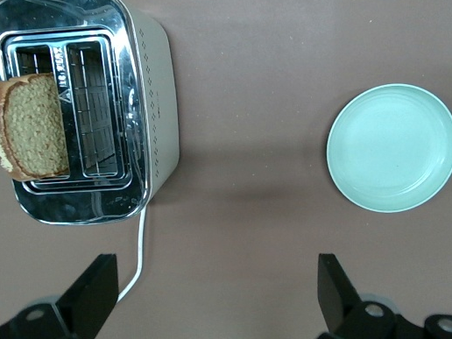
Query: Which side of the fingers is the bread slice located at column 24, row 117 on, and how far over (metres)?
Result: left: 0.198m
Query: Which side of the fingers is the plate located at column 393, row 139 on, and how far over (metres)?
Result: right: 0.248m
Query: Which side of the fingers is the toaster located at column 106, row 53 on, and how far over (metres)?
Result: left: 0.124m
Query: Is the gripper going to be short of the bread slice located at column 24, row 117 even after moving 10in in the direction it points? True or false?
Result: false
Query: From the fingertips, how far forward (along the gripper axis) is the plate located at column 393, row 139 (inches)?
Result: 14.4in
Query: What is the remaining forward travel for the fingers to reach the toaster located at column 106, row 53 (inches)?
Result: 7.3in
